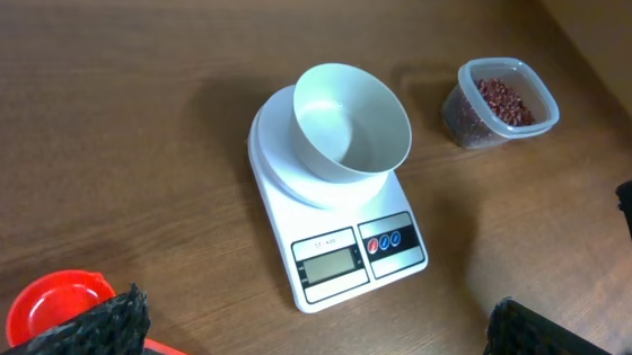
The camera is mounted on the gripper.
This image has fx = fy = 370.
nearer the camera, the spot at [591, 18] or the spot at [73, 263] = The spot at [73, 263]
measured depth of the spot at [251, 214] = 346 mm
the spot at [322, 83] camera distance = 363 mm
